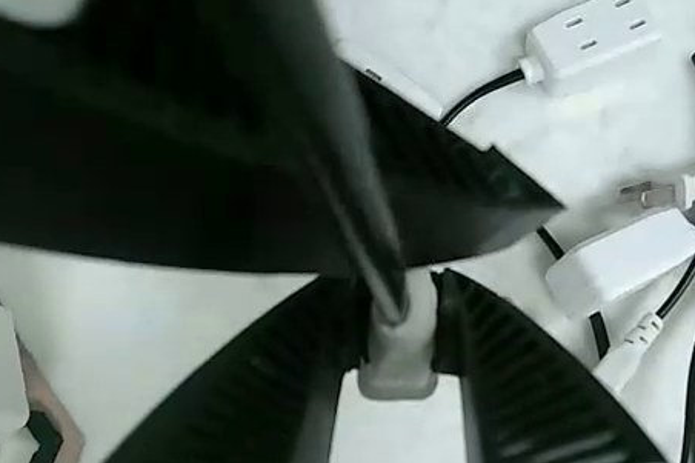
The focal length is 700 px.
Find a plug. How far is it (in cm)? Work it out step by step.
Pixel: (397, 365)
Edge pixels: (369, 334), (434, 334)
Apparent size = 434 - 369 = 65 px
True size ≈ 1.1 cm
Distance = focal length · true size / apparent size = 700 · 1.1 / 65 = 11.8 cm
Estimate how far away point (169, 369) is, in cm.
24.5
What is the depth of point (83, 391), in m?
0.241
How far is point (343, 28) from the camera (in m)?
0.312
